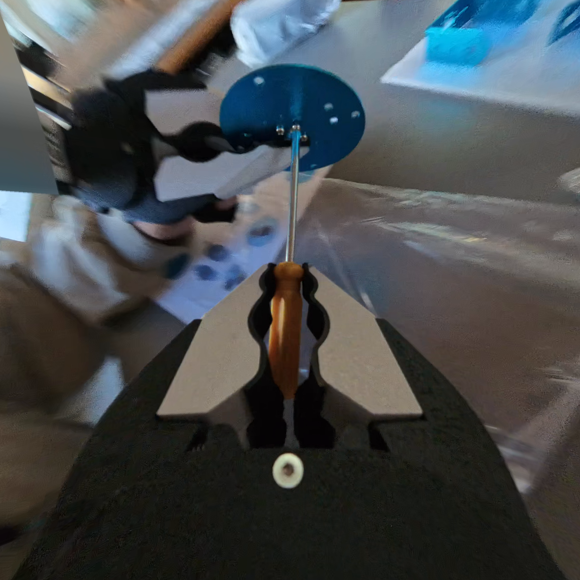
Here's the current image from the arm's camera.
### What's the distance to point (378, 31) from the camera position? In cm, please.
34.2 cm

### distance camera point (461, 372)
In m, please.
0.145 m

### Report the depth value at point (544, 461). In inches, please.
4.6 in

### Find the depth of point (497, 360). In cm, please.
14.0 cm

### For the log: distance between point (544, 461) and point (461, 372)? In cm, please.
4.8 cm

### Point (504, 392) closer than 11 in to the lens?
yes

